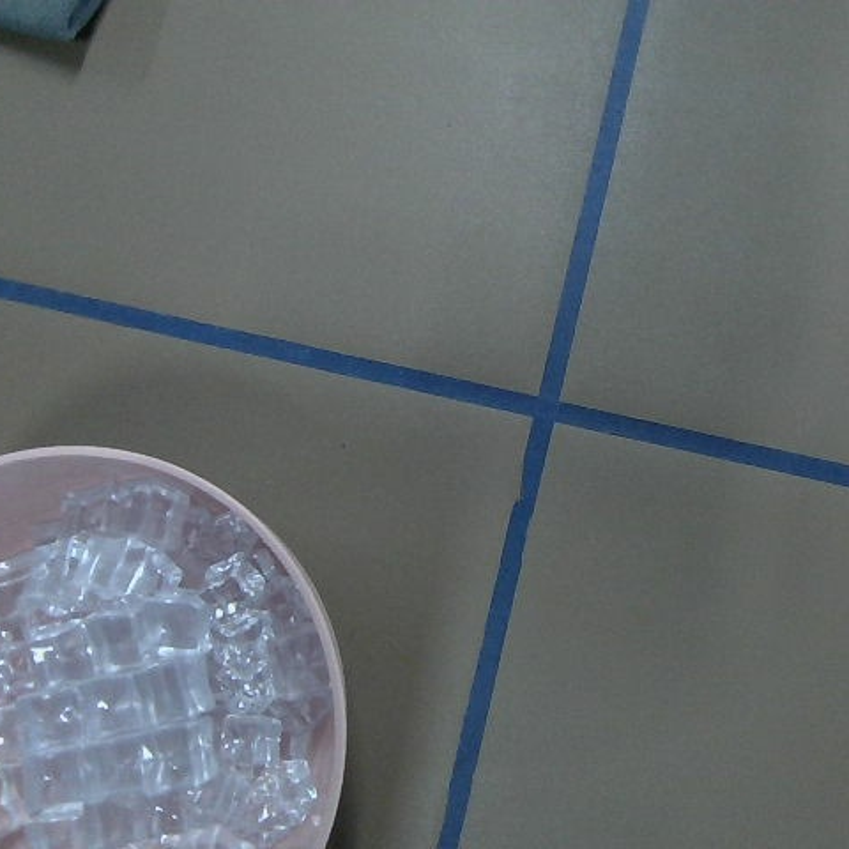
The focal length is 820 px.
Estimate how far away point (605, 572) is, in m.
0.38
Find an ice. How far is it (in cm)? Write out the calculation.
Position in the image: (250, 734)
Edges: (251, 715), (251, 775)
Size in the image = 775 - 715 = 60 px
True size ~ 2.3 cm
Distance = focal length * true size / size in the image = 820 * 2.3 / 60 = 31.4 cm
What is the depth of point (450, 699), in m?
0.38
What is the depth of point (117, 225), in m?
0.40
